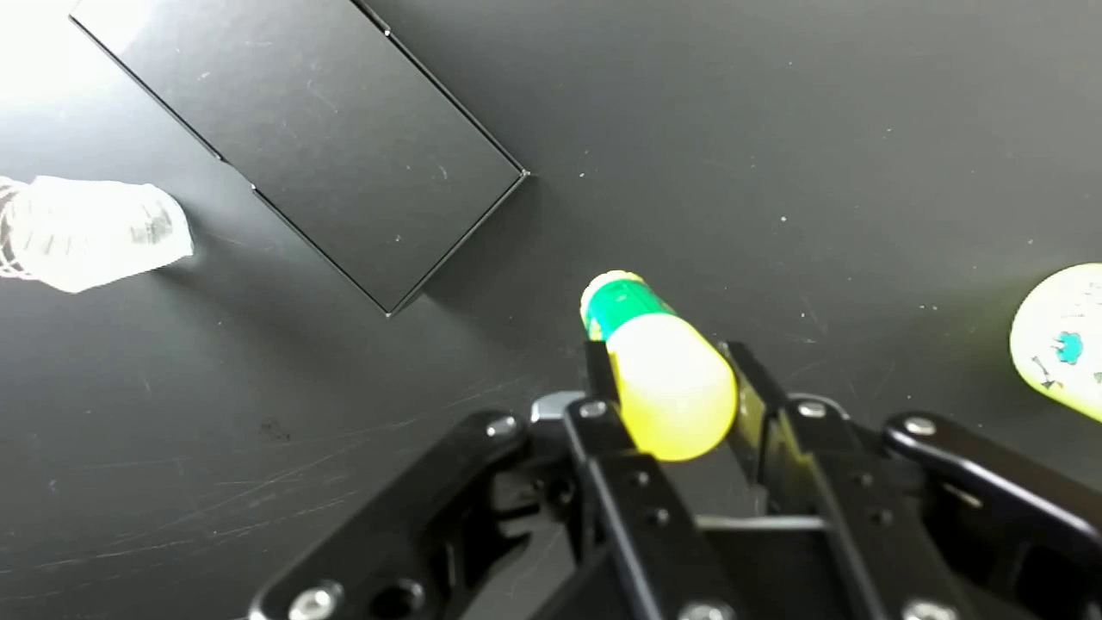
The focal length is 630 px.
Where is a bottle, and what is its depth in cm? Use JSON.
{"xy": [103, 233], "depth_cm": 32.3}
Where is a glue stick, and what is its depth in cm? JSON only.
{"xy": [671, 388], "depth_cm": 15.3}
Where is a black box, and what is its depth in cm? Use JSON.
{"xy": [343, 138], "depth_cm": 29.5}
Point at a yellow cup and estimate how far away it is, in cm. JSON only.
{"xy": [1063, 336], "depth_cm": 33.9}
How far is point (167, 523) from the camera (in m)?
0.43
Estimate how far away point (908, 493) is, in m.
0.12
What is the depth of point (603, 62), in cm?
35.7
